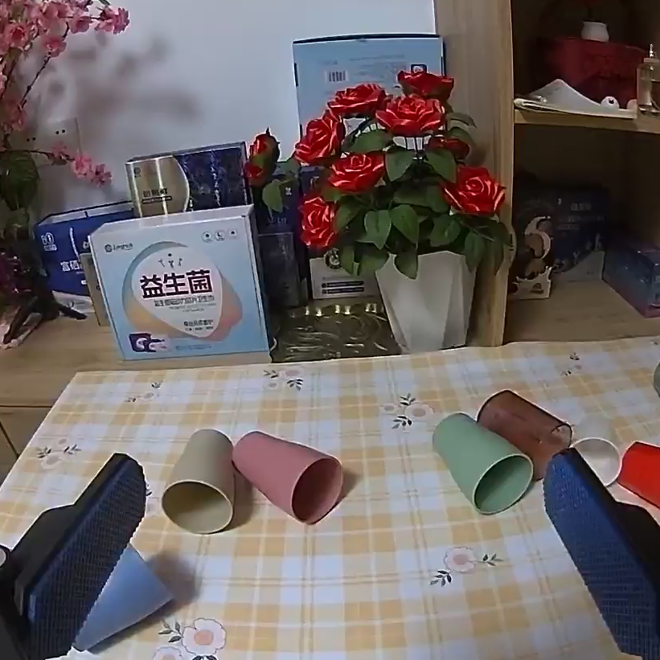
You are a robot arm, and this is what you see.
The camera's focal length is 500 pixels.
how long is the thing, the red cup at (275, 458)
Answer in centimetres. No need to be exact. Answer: 12
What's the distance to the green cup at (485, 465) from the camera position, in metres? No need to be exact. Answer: 0.43
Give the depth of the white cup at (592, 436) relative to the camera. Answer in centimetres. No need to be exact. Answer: 45
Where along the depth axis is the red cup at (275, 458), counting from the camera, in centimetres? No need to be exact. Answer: 46
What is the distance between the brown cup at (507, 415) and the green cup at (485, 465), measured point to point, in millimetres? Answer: 91
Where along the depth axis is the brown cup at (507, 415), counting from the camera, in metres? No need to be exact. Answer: 0.50
